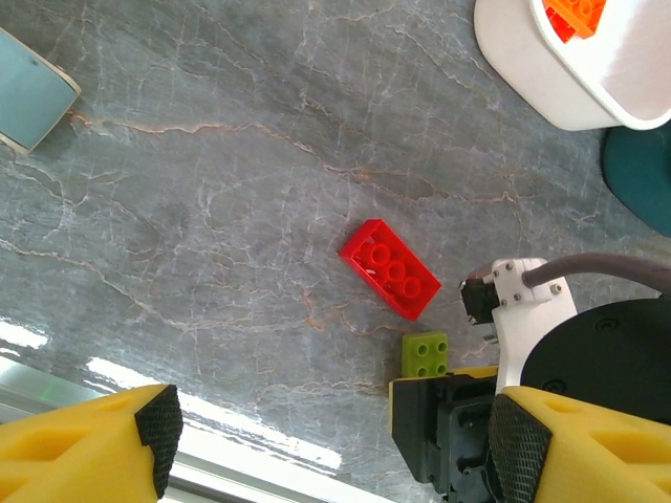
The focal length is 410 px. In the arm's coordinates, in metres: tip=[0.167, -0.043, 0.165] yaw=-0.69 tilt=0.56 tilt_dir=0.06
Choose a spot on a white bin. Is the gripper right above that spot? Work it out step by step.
White bin: pixel (583, 88)
Where the gripper would land: (224, 294)
Offset right in the picture: about 0.218 m
Offset up in the picture: about 0.122 m
Picture right, in the arm's axes = (cos(yaw), sin(yaw)) = (cos(-0.69), sin(-0.69)) = (0.771, -0.637)
Picture up, in the arm's axes = (-sin(yaw), cos(yaw)) = (0.637, 0.771)
Move = offset right * picture right + offset up * picture up = 0.218 * (0.771, -0.637) + 0.122 * (0.637, 0.771) = (0.246, -0.045) m
Goal = tip + move = (0.167, -0.043) + (0.246, -0.045) = (0.413, -0.088) m
Length of the move = sqrt(0.246^2 + (-0.045)^2) = 0.250 m
Lined up (within 0.02 m)? 0.250 >= 0.02, so no
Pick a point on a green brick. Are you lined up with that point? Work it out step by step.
Green brick: pixel (423, 350)
Where the gripper would land: (224, 294)
Offset right in the picture: about 0.130 m
Offset up in the picture: about -0.049 m
Picture right, in the arm's axes = (cos(yaw), sin(yaw)) = (cos(-0.69), sin(-0.69)) = (0.771, -0.637)
Picture up, in the arm's axes = (-sin(yaw), cos(yaw)) = (0.637, 0.771)
Move = offset right * picture right + offset up * picture up = 0.130 * (0.771, -0.637) + (-0.049) * (0.637, 0.771) = (0.069, -0.121) m
Goal = tip + move = (0.167, -0.043) + (0.069, -0.121) = (0.236, -0.164) m
Length of the move = sqrt(0.069^2 + (-0.121)^2) = 0.139 m
Lined up (within 0.02 m)? 0.139 >= 0.02, so no
